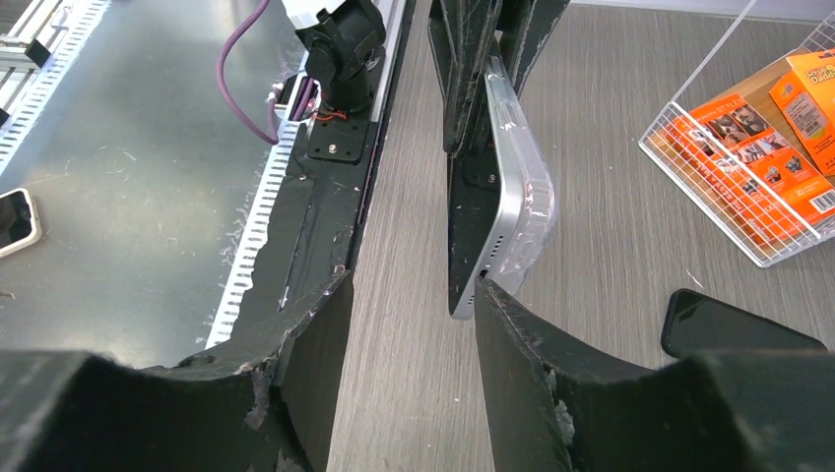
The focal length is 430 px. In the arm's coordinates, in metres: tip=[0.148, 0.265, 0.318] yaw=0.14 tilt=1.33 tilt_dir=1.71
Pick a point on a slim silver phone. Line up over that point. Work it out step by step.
Slim silver phone: pixel (526, 215)
Spot straight below the gripper: (415, 386)
Error right in the picture ≈ 0.038 m
Error up in the picture ≈ 0.016 m
Picture right, in the arm's axes = (cos(yaw), sin(yaw)) = (cos(0.14), sin(0.14)) = (0.990, 0.140)
Picture up, in the arm's axes = (-sin(yaw), cos(yaw)) = (-0.140, 0.990)
Move = error right * picture right + error up * picture up = 0.038 * (0.990, 0.140) + 0.016 * (-0.140, 0.990) = (0.035, 0.021) m
Goal = tip + move = (0.148, 0.265) + (0.035, 0.021) = (0.183, 0.286) m
Length of the move = sqrt(0.035^2 + 0.021^2) = 0.041 m
Lined up already (within 0.02 m)? 0.041 >= 0.02, so no
